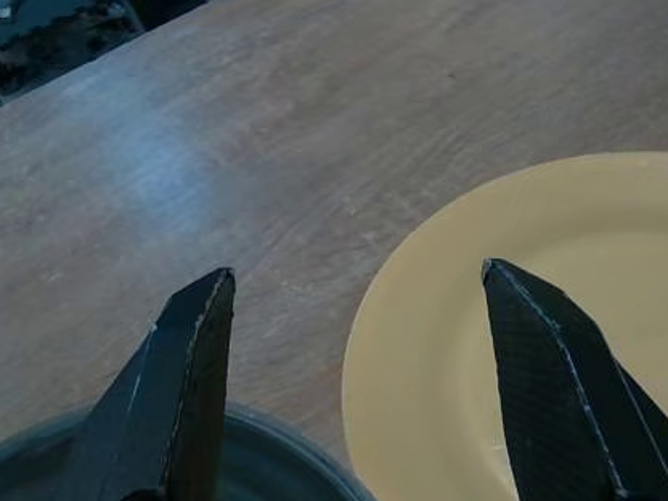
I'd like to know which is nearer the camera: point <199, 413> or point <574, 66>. Point <199, 413>.
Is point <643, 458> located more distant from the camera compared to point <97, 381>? No.
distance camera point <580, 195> 26.6 centimetres.
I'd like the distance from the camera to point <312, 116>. 36.6 centimetres.
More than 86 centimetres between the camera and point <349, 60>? No.
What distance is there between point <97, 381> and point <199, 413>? 20.5 centimetres.
